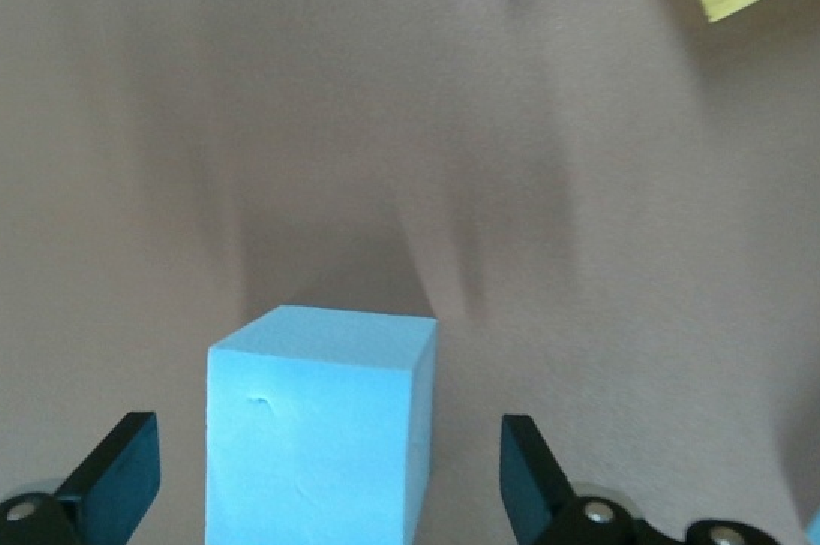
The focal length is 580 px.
Tell me the sideways offset of the light blue block @ x=317, y=449 relative to the end effector. Use centimetres. Left 0.3 centimetres
